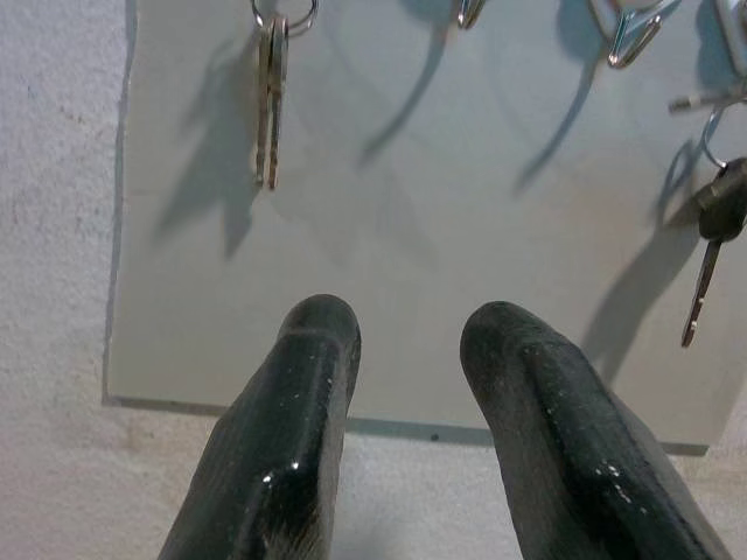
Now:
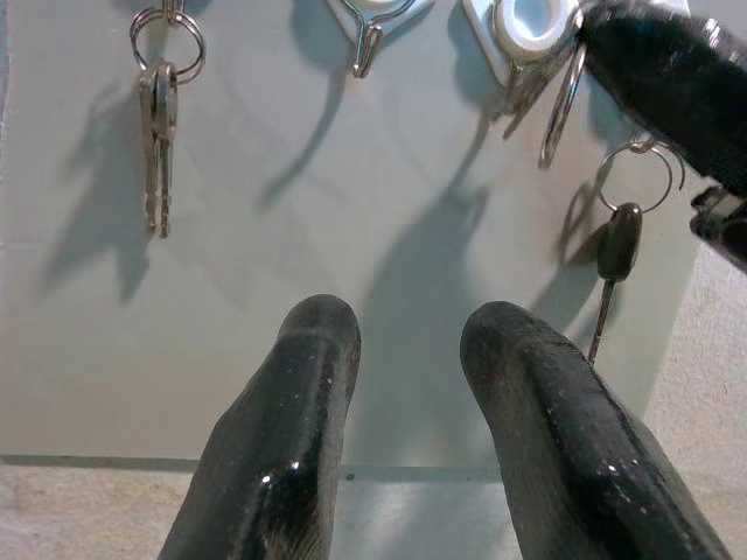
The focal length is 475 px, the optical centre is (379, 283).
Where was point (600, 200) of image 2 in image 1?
[706, 157]
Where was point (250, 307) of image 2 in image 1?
[347, 263]
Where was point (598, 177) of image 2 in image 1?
[704, 133]
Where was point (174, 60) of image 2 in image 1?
[287, 13]
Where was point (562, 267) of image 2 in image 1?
[659, 230]
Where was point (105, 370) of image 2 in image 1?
[211, 320]
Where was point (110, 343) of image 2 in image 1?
[216, 294]
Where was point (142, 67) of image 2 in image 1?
[259, 20]
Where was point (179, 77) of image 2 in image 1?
[290, 31]
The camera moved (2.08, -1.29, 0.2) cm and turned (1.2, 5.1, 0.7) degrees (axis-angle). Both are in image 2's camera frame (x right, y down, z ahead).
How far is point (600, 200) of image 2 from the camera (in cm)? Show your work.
Same point in image 1: (706, 157)
Lens distortion: small
Without the rotation = (706, 157) rotated by (-1.2, -5.1, -0.7) degrees = (644, 171)
Shift in x = 644 - 600 = 44 px
Pixels from centre = 644 - 379 = 265 px
Depth = (focal length × move right - pixels from centre × move ahead) / shift = (475 × 2.08 - 265 × 0.2) / 44 = (988 - 53) / 44 = 935 / 44 = 21.2 cm
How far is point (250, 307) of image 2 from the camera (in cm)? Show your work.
Same point in image 1: (347, 263)
Lens distortion: small
Without the rotation = (347, 263) rotated by (-1.2, -5.1, -0.7) degrees = (304, 273)
Shift in x = 304 - 250 = 54 px
Pixels from centre = 304 - 379 = -75 px
Depth = (focal length × move right - pixels from centre × move ahead) / shift = (475 × 2.08 - (-75) × 0.2) / 54 = (988 - (-15)) / 54 = 1003 / 54 = 18.6 cm
